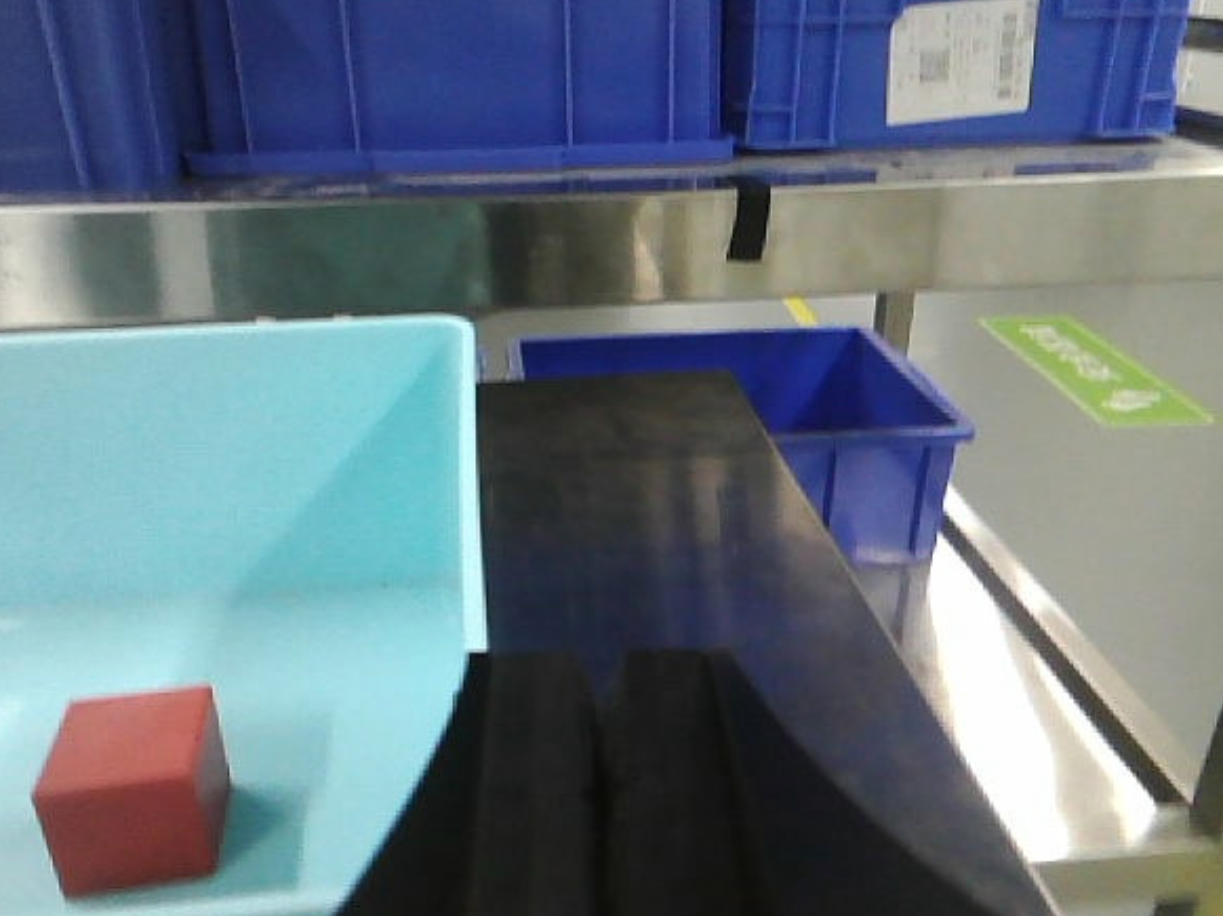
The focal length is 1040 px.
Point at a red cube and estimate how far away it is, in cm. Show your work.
Location: (135, 786)
Edges: (34, 806), (227, 775)
Span in pixels = sqrt((227 - 34)**2 + (806 - 775)**2) = 195 px
Actual span ~ 4.9 cm
Depth = focal length * actual span / span in pixels = 1040 * 4.9 / 195 = 26.1 cm
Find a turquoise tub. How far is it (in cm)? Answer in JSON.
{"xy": [177, 453], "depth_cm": 35.4}
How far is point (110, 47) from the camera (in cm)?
55.4
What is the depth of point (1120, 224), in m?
0.552
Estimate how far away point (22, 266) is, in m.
0.509
